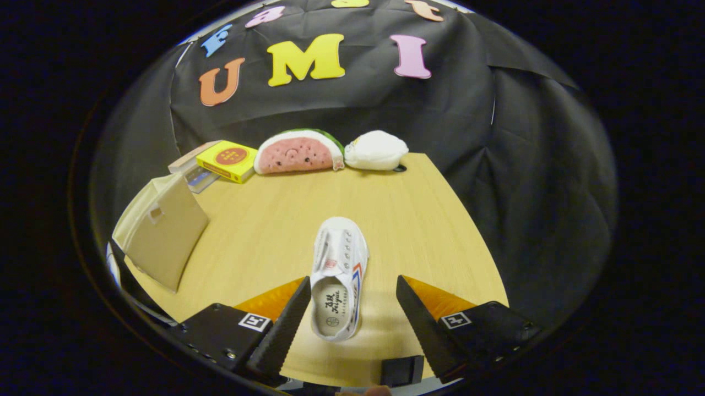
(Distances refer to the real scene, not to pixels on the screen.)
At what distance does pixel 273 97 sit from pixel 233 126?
0.272 metres

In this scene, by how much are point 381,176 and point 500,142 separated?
0.634 m

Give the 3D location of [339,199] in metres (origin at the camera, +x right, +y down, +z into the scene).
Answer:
(-0.044, -0.004, 0.431)

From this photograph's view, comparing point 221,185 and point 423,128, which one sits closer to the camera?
point 221,185

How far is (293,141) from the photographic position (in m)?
0.486

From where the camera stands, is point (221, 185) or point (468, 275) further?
point (221, 185)

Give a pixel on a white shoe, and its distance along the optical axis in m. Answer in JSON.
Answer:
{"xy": [338, 280], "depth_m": 0.192}

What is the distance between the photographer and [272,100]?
1.989ft

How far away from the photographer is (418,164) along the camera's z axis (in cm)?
62.8

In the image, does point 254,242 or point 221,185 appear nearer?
point 254,242

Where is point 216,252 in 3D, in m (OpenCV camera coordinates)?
(-0.293, 0.124, 0.264)

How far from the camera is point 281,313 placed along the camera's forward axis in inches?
3.07

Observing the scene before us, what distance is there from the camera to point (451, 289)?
0.214 metres

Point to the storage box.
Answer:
(162,231)

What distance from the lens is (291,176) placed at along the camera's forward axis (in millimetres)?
536

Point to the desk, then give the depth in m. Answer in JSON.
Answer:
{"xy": [418, 220], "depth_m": 0.365}

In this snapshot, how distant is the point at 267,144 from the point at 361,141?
0.297 metres

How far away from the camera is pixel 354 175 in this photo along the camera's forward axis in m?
0.540

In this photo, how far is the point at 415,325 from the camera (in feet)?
0.279

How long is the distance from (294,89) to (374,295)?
858 millimetres
